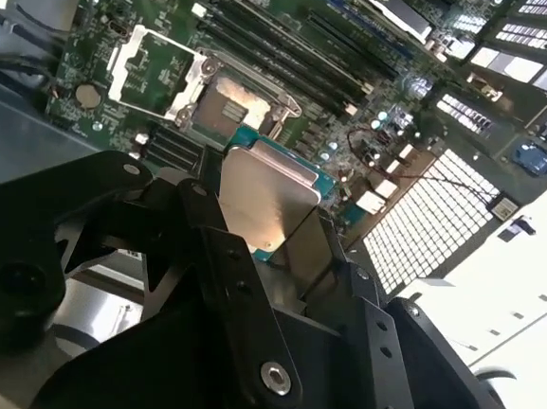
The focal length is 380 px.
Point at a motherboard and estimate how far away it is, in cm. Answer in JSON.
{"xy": [328, 68], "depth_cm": 30.7}
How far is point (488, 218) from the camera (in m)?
0.233
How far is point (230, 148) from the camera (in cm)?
13.5
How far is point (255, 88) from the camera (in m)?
0.318
